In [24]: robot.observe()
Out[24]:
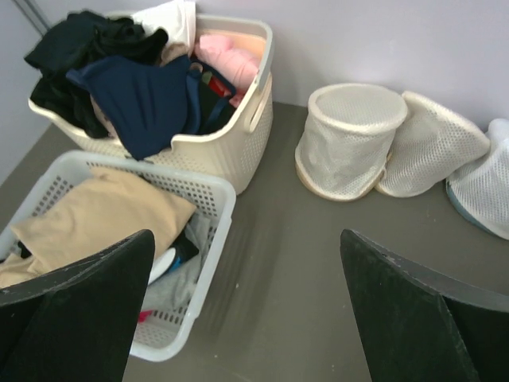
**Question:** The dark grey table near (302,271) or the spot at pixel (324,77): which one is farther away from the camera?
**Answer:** spot at pixel (324,77)

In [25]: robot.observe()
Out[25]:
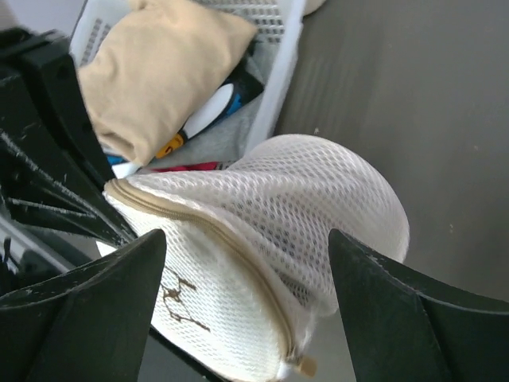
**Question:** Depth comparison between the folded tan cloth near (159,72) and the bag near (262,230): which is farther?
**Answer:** folded tan cloth

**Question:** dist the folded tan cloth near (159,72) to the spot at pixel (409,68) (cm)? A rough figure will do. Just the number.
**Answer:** 29

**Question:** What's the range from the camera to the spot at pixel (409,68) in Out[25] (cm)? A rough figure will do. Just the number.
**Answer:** 35

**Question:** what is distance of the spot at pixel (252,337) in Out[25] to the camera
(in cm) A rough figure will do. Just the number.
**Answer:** 17

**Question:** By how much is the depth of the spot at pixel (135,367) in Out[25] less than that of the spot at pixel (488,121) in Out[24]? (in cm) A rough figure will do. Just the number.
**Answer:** 43

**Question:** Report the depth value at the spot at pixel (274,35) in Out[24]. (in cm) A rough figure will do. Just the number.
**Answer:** 55

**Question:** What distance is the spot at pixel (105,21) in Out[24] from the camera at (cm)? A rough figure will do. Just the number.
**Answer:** 53

